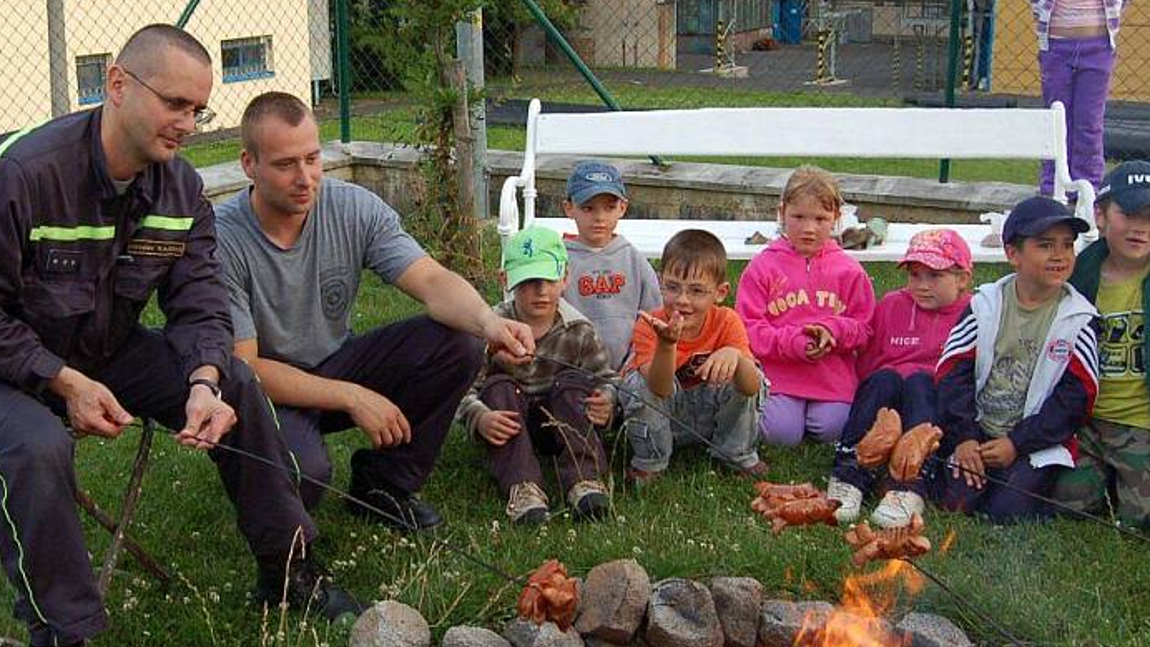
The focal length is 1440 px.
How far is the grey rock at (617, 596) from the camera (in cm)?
369.1
